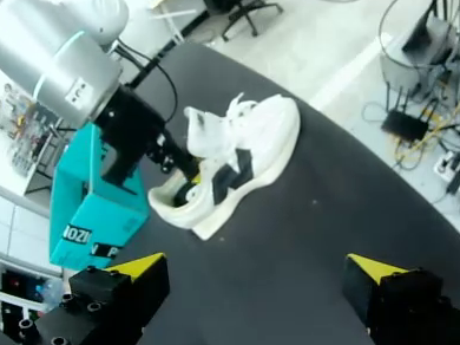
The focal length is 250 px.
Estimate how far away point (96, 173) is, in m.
0.451
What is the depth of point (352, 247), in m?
0.301
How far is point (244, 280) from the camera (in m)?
0.352
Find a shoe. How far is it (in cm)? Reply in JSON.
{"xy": [245, 148], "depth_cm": 37.5}
